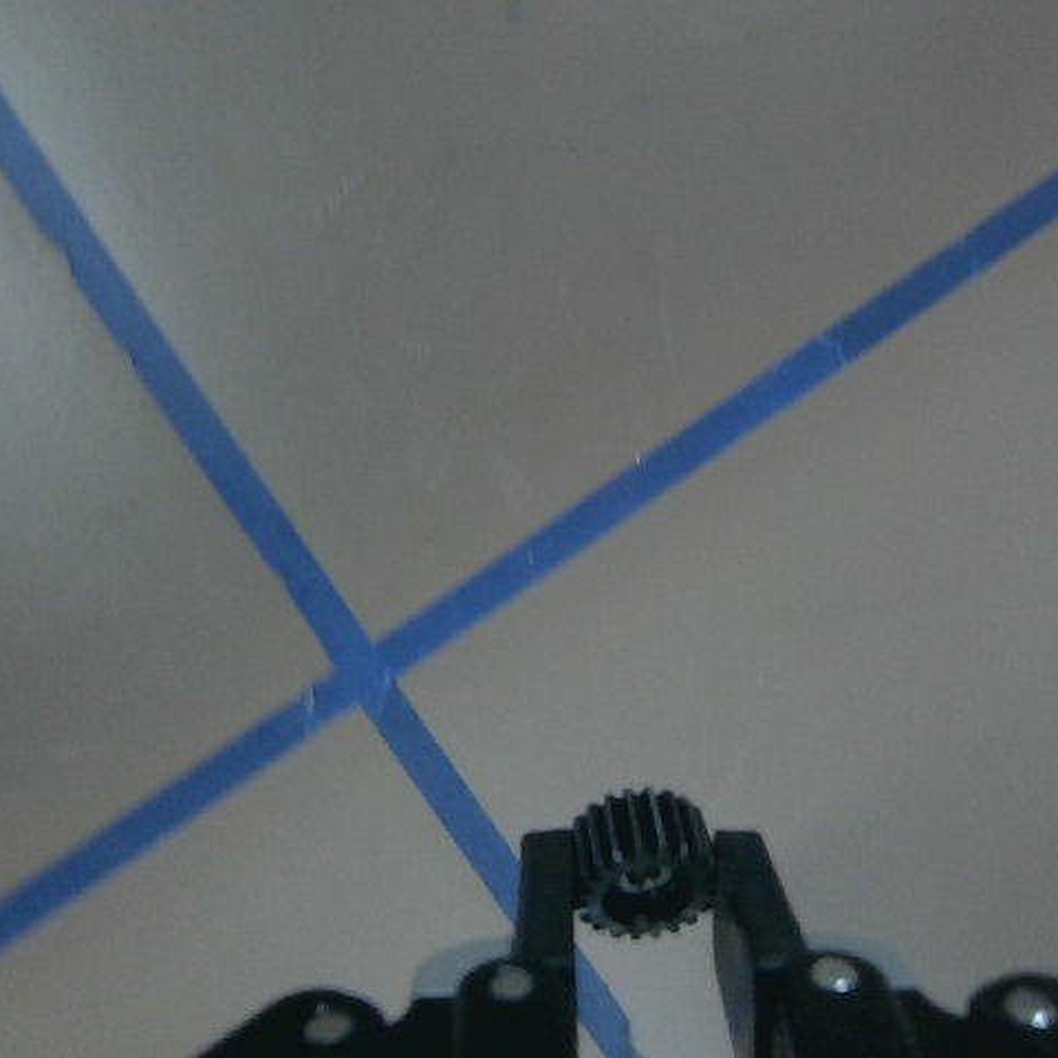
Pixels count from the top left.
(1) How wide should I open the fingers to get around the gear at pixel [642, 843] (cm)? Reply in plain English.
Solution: The breadth of the gear at pixel [642, 843] is about 1.9cm.
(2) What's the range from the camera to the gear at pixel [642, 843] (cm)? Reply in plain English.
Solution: From the lens, the gear at pixel [642, 843] is about 14.6cm away.
